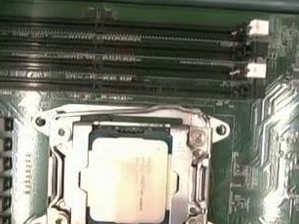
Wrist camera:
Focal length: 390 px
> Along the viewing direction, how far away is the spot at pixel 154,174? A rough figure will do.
Approx. 8 in
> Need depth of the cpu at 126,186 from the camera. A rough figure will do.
Approx. 8 in
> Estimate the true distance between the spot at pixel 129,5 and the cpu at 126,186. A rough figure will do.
Approx. 4 in
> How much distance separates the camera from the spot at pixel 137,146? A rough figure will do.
Approx. 8 in
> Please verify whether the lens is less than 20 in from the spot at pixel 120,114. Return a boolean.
True
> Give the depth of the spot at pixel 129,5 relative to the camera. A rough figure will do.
Approx. 8 in
